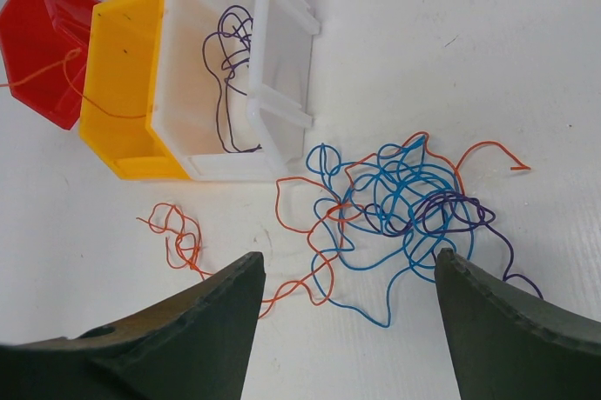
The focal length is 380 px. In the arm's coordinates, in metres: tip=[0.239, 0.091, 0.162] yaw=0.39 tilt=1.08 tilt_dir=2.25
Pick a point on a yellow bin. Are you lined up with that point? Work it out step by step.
Yellow bin: pixel (124, 30)
Spot straight below the gripper: (439, 255)
Gap right in the picture: about -0.324 m
Gap up in the picture: about 0.249 m
Picture right, in the arm's axes = (cos(yaw), sin(yaw)) = (cos(0.39), sin(0.39)) = (0.925, 0.380)
Picture up, in the arm's axes = (-sin(yaw), cos(yaw)) = (-0.380, 0.925)
Move = gap right * picture right + gap up * picture up = -0.324 * (0.925, 0.380) + 0.249 * (-0.380, 0.925) = (-0.394, 0.107) m
Target = tip + move = (0.239, 0.091) + (-0.394, 0.107) = (-0.155, 0.198) m
Length of the move = sqrt((-0.394)^2 + 0.107^2) = 0.408 m
Lined up (within 0.02 m)? 0.408 >= 0.02, so no
